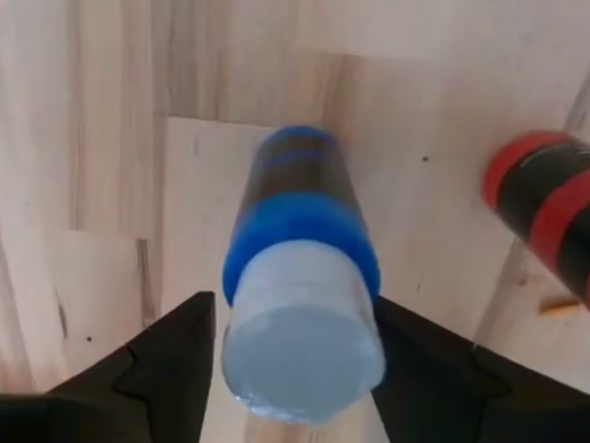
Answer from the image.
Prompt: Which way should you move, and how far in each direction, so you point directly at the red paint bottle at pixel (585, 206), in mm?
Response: right 73; up 27

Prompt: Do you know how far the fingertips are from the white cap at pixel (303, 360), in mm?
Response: 42

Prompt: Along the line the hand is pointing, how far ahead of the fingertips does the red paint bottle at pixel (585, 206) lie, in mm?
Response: 6

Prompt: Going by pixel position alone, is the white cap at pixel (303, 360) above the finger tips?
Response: no

